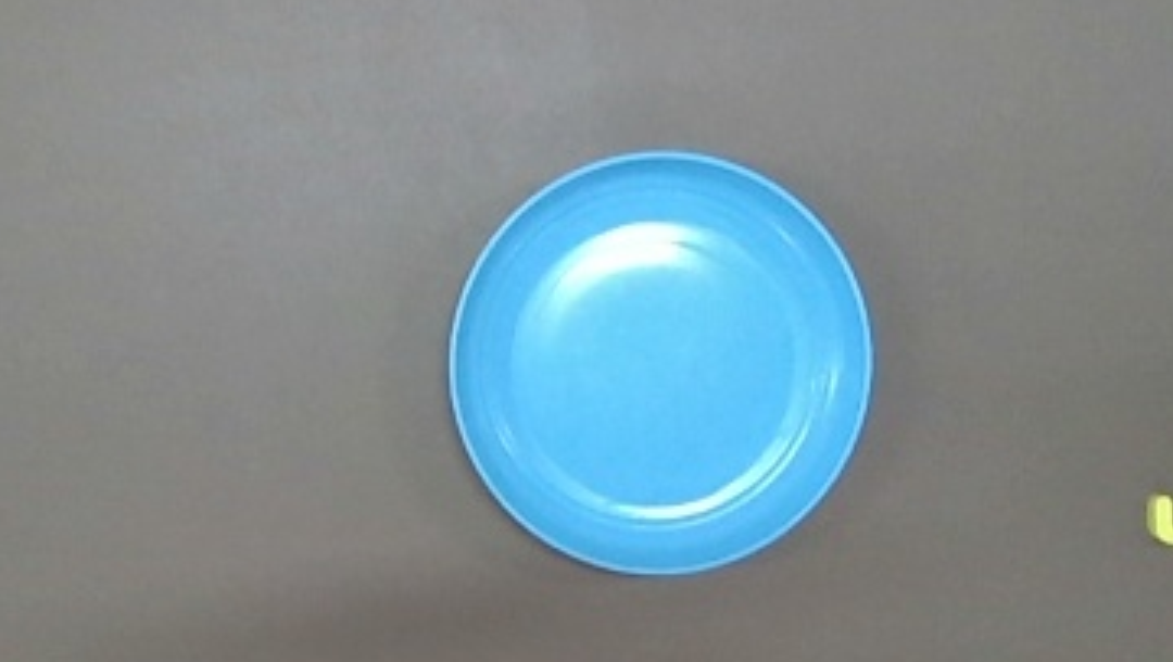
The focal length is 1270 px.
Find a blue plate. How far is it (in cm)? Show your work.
Pixel: (666, 327)
Edges: (451, 363), (871, 363)
Size in the image = 871 - 451 = 420 px
Real size ~ 19.7 cm
Depth = focal length * real size / size in the image = 1270 * 19.7 / 420 = 59.6 cm
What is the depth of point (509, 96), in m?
0.606
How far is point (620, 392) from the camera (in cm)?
60.8
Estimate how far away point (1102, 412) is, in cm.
61.5
